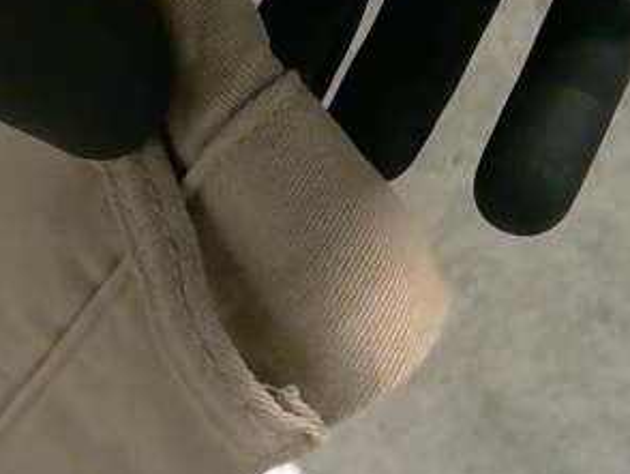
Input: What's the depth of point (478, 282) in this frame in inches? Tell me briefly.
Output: Maybe 24.3 in.
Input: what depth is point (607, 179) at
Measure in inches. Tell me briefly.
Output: Looks like 22.9 in.
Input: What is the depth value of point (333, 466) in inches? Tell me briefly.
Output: Depth: 26.2 in.
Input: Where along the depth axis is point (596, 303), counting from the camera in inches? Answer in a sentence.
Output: The camera is 23.1 in from point (596, 303).
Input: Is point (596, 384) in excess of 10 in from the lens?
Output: Yes.
